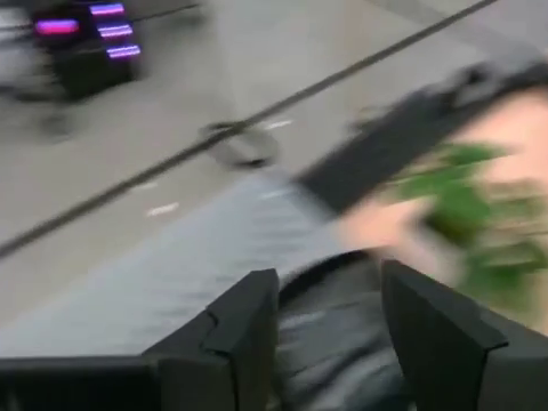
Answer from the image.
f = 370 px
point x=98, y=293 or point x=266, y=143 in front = point x=98, y=293
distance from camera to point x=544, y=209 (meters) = 0.35
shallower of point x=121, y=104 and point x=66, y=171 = point x=66, y=171
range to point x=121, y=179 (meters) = 1.71
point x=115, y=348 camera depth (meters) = 0.20
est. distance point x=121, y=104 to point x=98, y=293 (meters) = 2.09
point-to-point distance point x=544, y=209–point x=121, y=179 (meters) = 1.67
